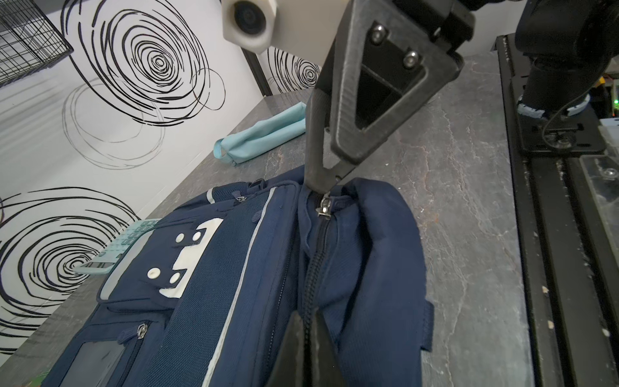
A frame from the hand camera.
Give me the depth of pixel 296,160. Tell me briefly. Close to 47.6 centimetres.
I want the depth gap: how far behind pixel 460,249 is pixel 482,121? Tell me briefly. 11.4 centimetres more distance.
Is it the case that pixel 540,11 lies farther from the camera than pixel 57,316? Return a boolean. False
